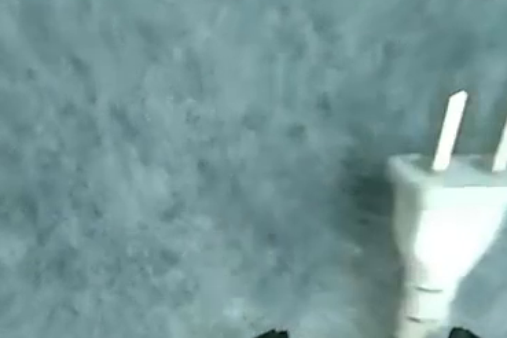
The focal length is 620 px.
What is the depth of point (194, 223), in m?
0.118
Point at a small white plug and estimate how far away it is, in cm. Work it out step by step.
Location: (455, 201)
Endpoints: (393, 222), (504, 219)
Size in the image = √((504 - 393)² + (222 - 219)²) = 111 px
True size ≈ 2.0 cm
Distance = focal length × true size / size in the image = 620 × 2.0 / 111 = 11.2 cm
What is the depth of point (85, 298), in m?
0.122
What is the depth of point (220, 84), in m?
0.110
